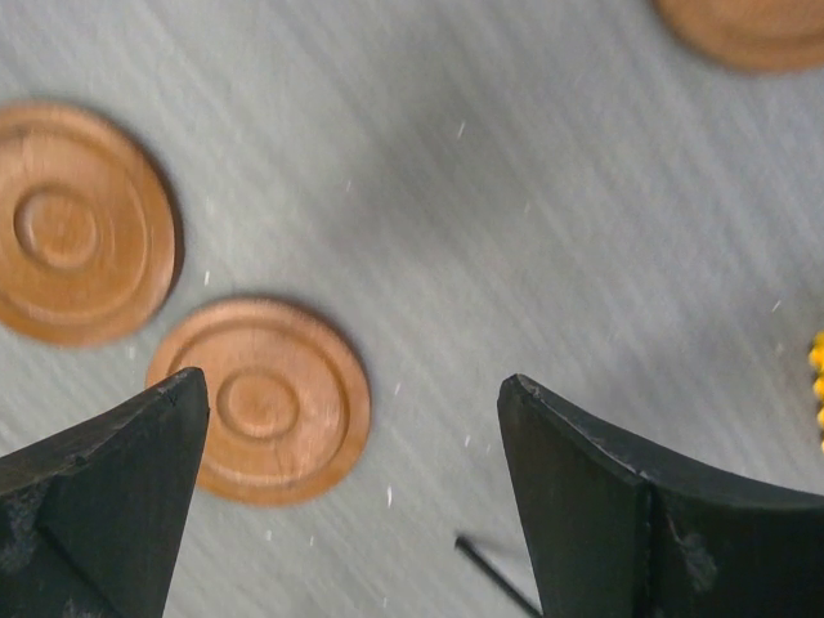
| sideways alignment to the ringed coaster near (53, 211) | 14 centimeters to the left |
| the ringed coaster near (53, 211) forward offset from the jaw tips along the gripper's axis | 11 centimeters |
